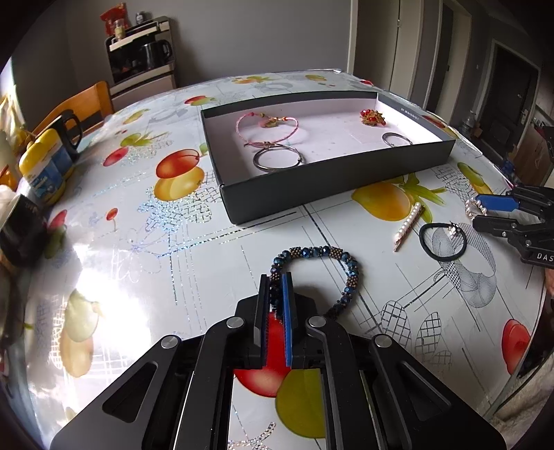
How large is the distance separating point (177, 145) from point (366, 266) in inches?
10.61

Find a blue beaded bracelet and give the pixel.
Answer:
(332,254)

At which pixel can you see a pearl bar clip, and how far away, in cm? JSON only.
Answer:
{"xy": [409, 225], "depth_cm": 15.4}

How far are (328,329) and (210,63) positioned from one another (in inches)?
58.87

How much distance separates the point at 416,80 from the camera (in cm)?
148.1

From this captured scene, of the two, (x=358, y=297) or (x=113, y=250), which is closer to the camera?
(x=358, y=297)

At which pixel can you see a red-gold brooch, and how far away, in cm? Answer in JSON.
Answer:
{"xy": [372, 117], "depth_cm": 27.0}

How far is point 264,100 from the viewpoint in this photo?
248mm

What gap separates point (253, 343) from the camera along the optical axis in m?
0.067

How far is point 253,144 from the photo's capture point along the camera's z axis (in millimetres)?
228

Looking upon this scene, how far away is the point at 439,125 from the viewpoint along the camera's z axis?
315 mm

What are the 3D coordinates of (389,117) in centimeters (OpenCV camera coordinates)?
(18.9, -18.8, 28.7)

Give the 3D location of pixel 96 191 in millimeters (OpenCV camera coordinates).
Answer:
(-245, -51, 208)

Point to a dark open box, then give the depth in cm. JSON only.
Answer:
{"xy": [332, 177], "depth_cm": 16.2}

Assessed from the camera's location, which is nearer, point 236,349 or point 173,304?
point 236,349

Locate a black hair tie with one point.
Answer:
[443, 241]

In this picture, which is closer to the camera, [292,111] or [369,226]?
[369,226]

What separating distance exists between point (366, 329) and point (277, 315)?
55 millimetres

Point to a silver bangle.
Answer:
[277, 159]

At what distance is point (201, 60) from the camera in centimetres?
96.4

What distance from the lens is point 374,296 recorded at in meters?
0.124

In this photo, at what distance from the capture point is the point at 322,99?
0.273 m

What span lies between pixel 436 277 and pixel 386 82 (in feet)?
8.447
